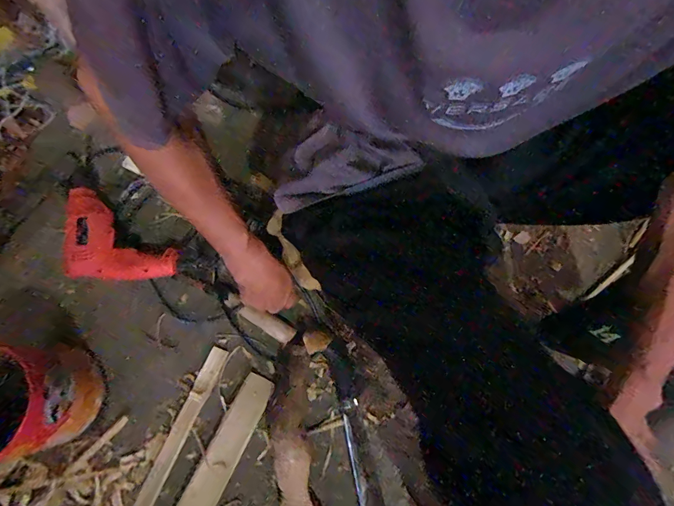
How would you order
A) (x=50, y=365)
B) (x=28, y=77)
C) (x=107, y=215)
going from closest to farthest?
1. (x=50, y=365)
2. (x=107, y=215)
3. (x=28, y=77)

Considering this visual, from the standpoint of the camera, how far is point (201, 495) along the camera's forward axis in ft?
1.756

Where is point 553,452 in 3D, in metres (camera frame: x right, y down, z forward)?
(0.295, 0.272, 0.512)

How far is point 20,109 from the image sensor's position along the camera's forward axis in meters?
0.682

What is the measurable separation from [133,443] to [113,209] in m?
0.376

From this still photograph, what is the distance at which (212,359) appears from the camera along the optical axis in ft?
1.975

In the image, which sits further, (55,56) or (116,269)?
(55,56)

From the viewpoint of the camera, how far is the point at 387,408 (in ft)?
1.942

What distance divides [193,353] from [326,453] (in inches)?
10.23

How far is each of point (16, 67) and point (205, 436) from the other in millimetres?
761

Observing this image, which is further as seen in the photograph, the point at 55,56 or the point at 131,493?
the point at 55,56

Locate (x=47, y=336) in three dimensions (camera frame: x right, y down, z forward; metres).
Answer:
(-0.420, 0.122, 0.545)

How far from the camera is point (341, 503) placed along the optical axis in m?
0.561

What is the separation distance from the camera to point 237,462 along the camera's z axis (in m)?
0.563

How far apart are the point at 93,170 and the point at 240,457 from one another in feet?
1.823

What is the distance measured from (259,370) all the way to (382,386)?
0.649 ft

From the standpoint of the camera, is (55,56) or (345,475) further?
(55,56)

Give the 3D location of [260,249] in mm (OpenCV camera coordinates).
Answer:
(-91, -5, 444)

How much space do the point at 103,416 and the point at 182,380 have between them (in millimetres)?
126

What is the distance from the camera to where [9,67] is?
702 mm

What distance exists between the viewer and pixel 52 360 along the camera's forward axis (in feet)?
1.782

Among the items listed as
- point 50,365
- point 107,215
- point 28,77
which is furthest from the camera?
point 28,77

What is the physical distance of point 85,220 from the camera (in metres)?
0.602
